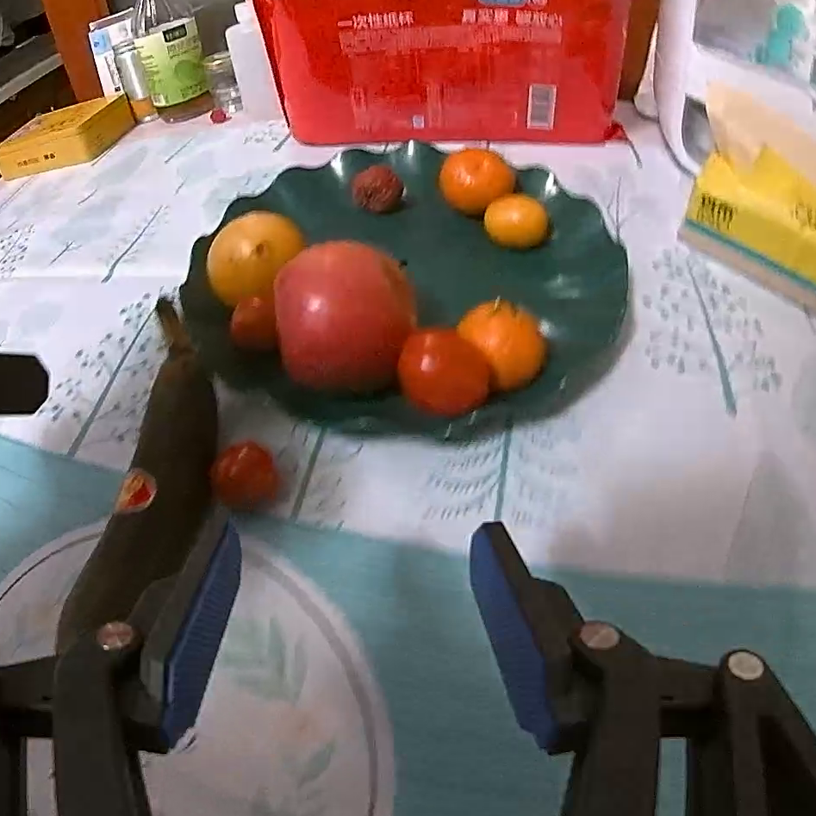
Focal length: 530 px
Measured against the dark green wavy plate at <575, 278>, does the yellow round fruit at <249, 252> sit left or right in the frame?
left
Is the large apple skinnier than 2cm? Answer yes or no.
no
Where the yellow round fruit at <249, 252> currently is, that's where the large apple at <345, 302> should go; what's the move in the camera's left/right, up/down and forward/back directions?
4.7cm left; 3.5cm up; 5.1cm forward
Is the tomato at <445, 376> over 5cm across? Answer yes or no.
no
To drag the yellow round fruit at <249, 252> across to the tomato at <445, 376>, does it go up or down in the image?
down
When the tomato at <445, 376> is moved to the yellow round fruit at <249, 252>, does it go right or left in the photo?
left
